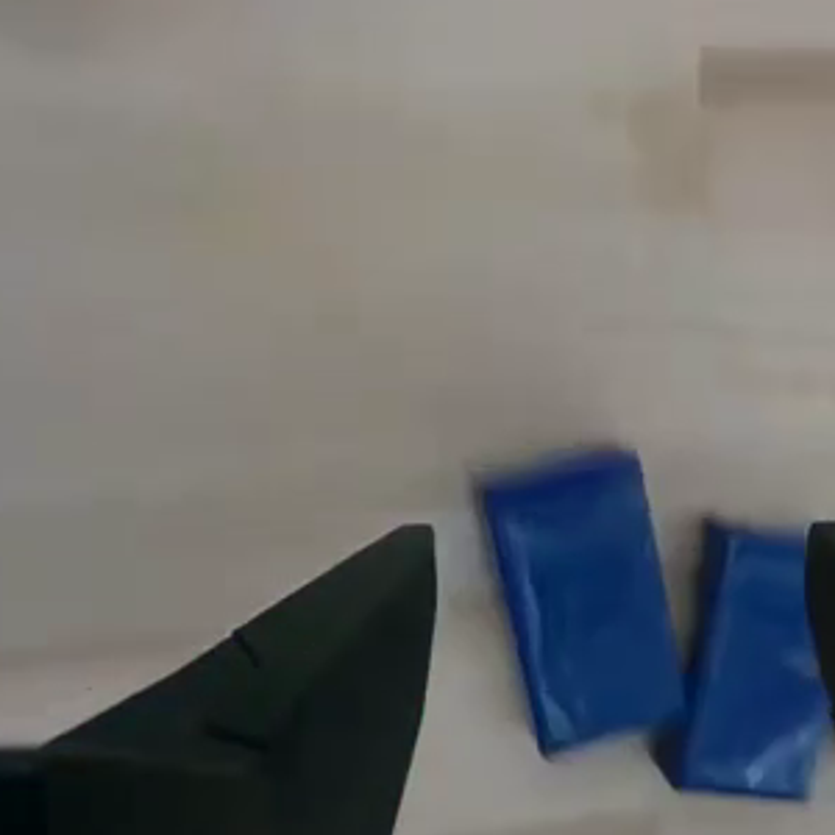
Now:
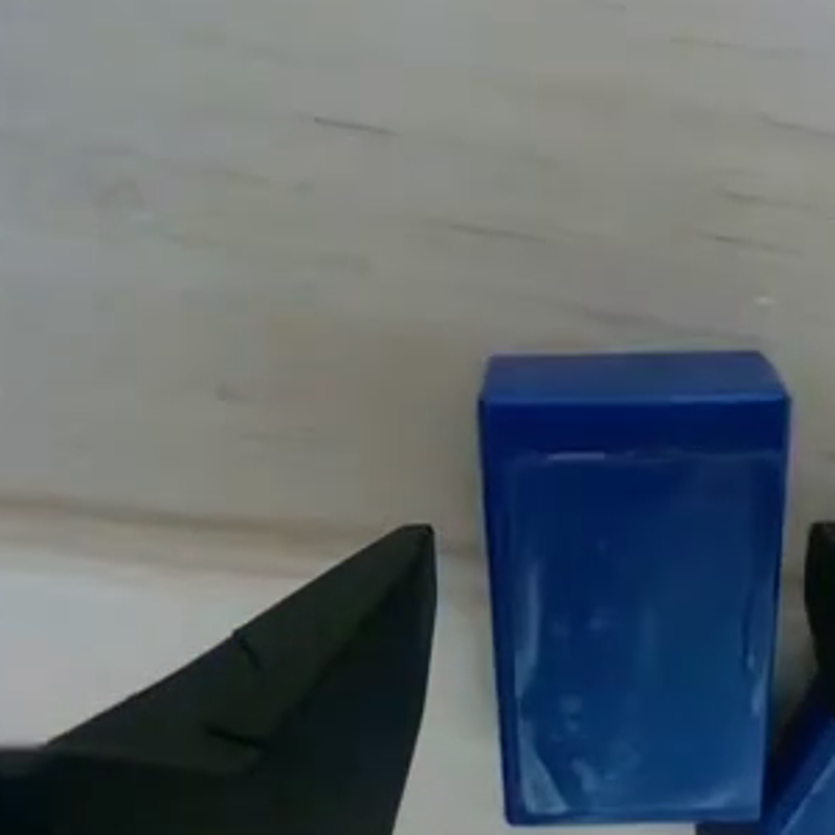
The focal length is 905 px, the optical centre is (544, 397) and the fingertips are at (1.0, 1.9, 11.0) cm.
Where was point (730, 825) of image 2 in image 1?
[669, 729]
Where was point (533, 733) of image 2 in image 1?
[548, 687]
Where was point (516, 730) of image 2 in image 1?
[538, 687]
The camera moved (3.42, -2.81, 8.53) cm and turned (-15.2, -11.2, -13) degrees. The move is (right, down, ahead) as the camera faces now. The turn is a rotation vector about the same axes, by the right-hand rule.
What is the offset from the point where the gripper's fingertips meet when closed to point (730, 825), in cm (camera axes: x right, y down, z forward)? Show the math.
Same point in image 1: (669, 729)
Lens distortion: small
Without the rotation = (669, 729) rotated by (15.2, 11.2, 13) degrees = (791, 523)
Parallax in y = 523 - 825 = -302 px
Pixels from centre = 523 - 397 = 126 px
Depth = (focal length * move down - pixels from centre * move ahead) / parallax = (905 * (-2.81) - 126 * 8.53) / (-302) = (-2543.05 - 1074.78) / (-302) = -3617.83 / (-302) = 12.0 cm
Right of the camera = (x - centre x) * depth / focal length = (730 - 544) * 12.0 / 905 = 2.5 cm
Down from the camera = (y - centre y) * depth / focal length = (825 - 397) * 12.0 / 905 = 5.7 cm
From the fingertips = (right, down, depth) - fingertips = (2.5, 5.7, 12.0) - (1.0, 1.9, 11.0) = (1.5, 3.8, 1.0) cm
Is that point where the fingertips would close? no
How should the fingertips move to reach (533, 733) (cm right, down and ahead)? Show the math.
Same point in image 1: (548, 687)
Lens distortion: small
Without the rotation = (548, 687) rotated by (15.2, 11.2, 13) degrees = (685, 455)
Parallax in y = 455 - 733 = -278 px
Pixels from centre = 455 - 397 = 58 px
Depth = (focal length * move down - pixels from centre * move ahead) / parallax = (905 * (-2.81) - 58 * 8.53) / (-278) = (-2543.05 - 494.74) / (-278) = -3037.79 / (-278) = 10.9 cm
Right of the camera = (x - centre x) * depth / focal length = (533 - 544) * 10.9 / 905 = -0.1 cm
Down from the camera = (y - centre y) * depth / focal length = (733 - 397) * 10.9 / 905 = 4.0 cm
From the fingertips = (right, down, depth) - fingertips = (-0.1, 4.0, 10.9) - (1.0, 1.9, 11.0) = (-1.1, 2.1, -0.1) cm
Is that point where the fingertips would close? no
